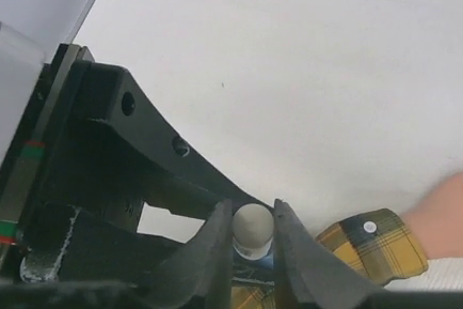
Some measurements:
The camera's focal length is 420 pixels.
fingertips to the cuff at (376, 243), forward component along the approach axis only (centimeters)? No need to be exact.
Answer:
11
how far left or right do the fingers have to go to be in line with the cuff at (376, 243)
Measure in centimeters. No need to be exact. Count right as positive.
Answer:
11
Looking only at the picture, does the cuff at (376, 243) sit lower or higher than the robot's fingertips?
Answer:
lower
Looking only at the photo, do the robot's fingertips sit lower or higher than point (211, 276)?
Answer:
higher
